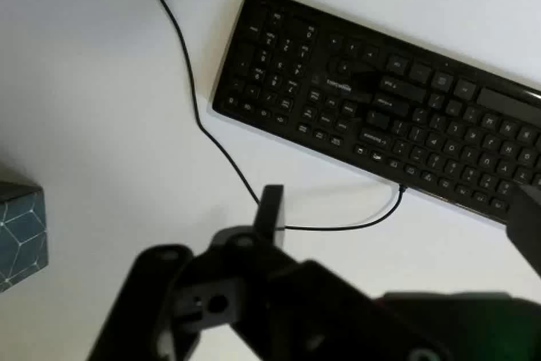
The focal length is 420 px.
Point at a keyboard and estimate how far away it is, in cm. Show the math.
Pixel: (417, 117)
Edges: (418, 190), (464, 63)
Apparent size = √((464 − 418)² + (190 − 63)²) = 135 px
Actual size ≈ 13.7 cm
Distance = focal length × actual size / apparent size = 420 × 13.7 / 135 = 42.6 cm
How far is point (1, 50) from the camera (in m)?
0.512
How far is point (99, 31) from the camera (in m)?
0.484
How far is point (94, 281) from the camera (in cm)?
58.2
